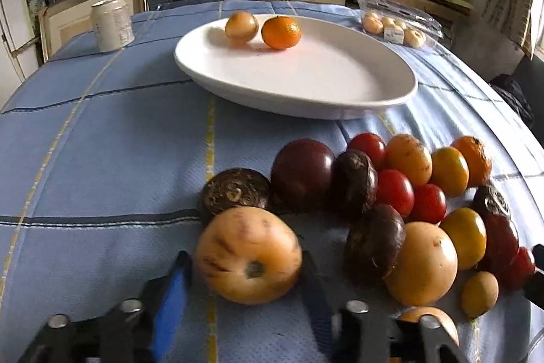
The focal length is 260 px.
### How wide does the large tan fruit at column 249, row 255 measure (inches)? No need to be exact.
Approx. 2 inches.

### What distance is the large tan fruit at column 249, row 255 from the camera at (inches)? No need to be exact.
Approx. 4 inches.

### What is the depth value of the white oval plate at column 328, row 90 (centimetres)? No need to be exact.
Approx. 23 centimetres.

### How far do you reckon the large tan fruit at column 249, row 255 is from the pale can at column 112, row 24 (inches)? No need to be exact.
Approx. 16 inches.

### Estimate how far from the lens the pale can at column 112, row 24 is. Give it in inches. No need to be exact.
Approx. 12 inches.

